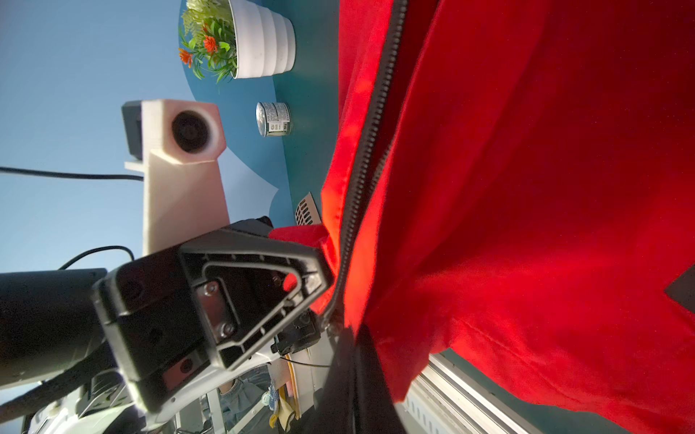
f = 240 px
What's the camera-distance offset of the surface at (297, 27) beyond the surface at (317, 270)? A rough figure will do.
Answer:
0.37 m
Camera distance of the surface at (429, 397)? A rough figure will do.
Answer:
0.33 m
Looking at this photo, what's the depth of the surface at (303, 256)? A rough figure will do.
Answer:
0.10 m
Range to the surface at (311, 81)? A rough figure will do.
Answer:
0.47 m
Say which is nearer to the lens: the surface at (165, 287) or the surface at (281, 209).
Answer:
the surface at (165, 287)
How distant is the surface at (281, 209) from the surface at (303, 256)? A rough figure will do.
Answer:
0.67 m
